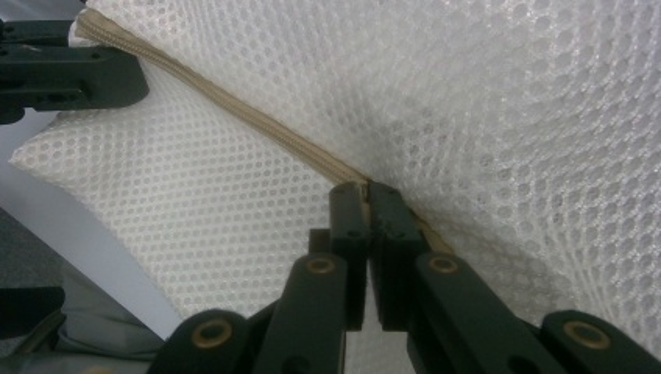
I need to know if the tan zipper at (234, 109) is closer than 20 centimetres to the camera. yes
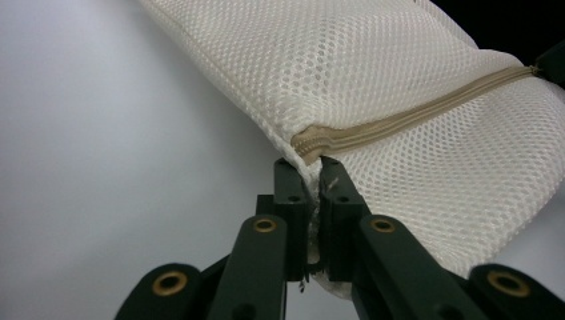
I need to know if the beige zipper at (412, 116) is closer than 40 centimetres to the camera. yes
